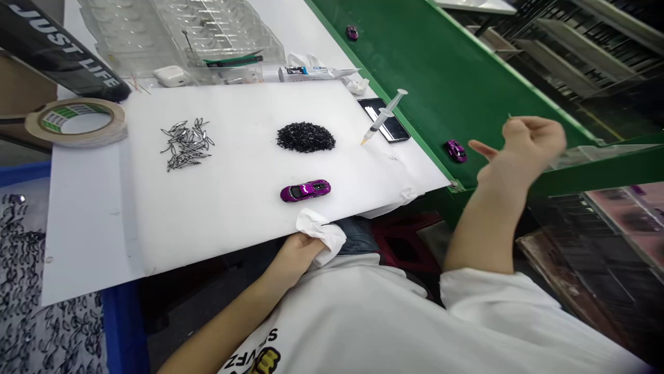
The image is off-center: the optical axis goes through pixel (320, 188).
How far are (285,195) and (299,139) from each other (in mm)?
132

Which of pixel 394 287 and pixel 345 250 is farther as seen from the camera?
pixel 345 250

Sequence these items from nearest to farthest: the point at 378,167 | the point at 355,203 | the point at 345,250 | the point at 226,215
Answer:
the point at 226,215 → the point at 355,203 → the point at 378,167 → the point at 345,250

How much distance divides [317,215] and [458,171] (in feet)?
1.184

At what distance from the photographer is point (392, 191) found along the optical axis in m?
0.273

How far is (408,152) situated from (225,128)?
0.342 m

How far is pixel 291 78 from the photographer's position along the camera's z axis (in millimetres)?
347

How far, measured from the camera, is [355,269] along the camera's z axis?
0.911ft

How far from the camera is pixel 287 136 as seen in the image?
0.280m

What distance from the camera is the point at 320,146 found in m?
0.286

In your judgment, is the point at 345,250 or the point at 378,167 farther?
the point at 345,250

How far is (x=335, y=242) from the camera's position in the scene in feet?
0.775

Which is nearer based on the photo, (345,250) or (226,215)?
(226,215)

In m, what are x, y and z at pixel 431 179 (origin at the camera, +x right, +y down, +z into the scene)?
(0.210, -0.022, 0.310)

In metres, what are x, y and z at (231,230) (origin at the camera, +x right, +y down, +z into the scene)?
(-0.116, 0.074, 0.214)

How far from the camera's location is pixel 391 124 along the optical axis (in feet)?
1.141

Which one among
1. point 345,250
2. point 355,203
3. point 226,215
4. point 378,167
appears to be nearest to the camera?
point 226,215

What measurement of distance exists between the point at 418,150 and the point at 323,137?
0.207 metres

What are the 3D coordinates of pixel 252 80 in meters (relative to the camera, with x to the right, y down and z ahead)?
(-0.145, -0.303, 0.349)

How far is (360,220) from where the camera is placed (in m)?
1.081

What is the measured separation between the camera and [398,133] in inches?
13.58

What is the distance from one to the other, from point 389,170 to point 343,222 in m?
0.206

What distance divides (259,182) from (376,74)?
0.536 m
